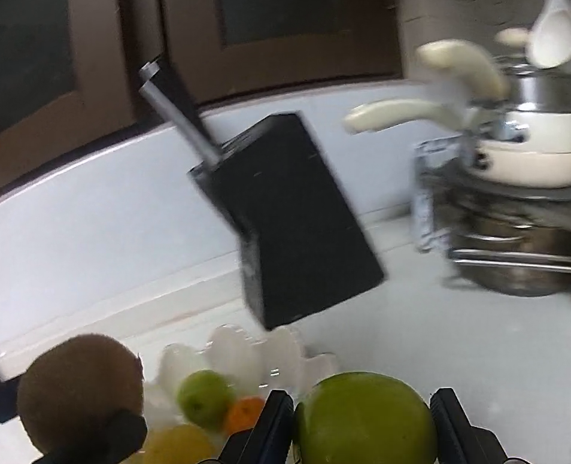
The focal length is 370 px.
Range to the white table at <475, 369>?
29.1 cm

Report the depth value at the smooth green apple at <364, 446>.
8.3 cm

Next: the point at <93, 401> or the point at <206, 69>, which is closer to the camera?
the point at <93, 401>

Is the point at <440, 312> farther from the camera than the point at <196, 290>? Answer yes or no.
no

